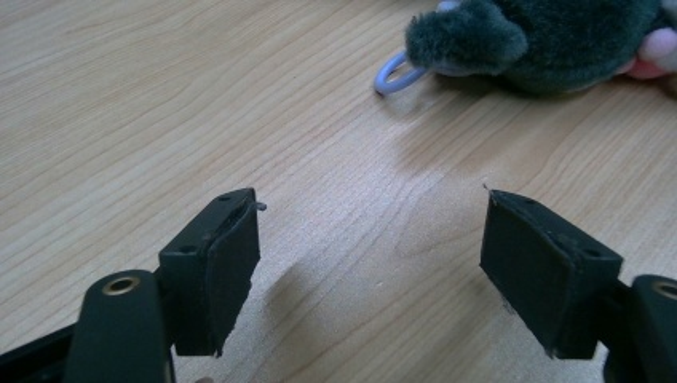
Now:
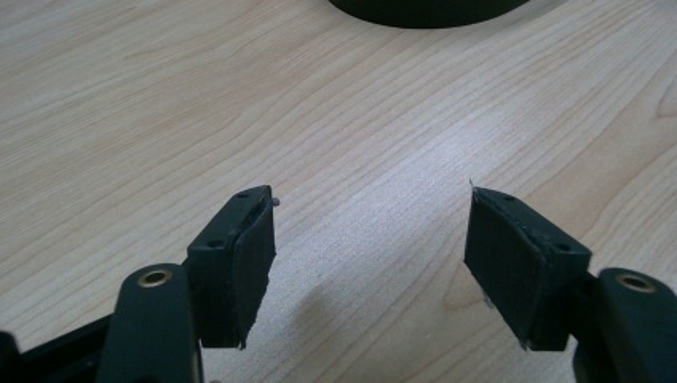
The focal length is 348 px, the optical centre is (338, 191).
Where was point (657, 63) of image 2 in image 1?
hidden
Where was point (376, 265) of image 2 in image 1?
[328, 221]
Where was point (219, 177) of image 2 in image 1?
[168, 146]
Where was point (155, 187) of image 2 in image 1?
[101, 159]
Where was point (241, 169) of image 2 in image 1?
[192, 137]
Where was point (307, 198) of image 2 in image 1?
[259, 161]
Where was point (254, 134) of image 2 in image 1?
[205, 102]
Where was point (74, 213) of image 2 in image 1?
[11, 189]
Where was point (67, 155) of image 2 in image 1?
[4, 132]
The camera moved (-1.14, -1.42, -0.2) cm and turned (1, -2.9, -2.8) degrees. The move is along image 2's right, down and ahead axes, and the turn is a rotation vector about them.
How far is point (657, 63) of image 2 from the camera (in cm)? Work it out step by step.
In image 1: hidden, so can't triangulate
Depth ≈ 16.5 cm
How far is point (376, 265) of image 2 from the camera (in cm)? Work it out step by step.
In image 1: (328, 221)
Lens distortion: small
Corrected for the turn = (328, 221) rotated by (-1, 2.9, 2.8) degrees = (344, 227)
Parallax in y = 227 − 265 = -38 px
Pixels from centre = 227 − 191 = 36 px
Depth = (focal length × move down − pixels from centre × move ahead) ÷ parallax = (348 × (-1.42) − 36 × (-0.2)) ÷ (-38) = (-494.16 − (-7.2)) ÷ (-38) = -486.96 ÷ (-38) = 12.8 cm
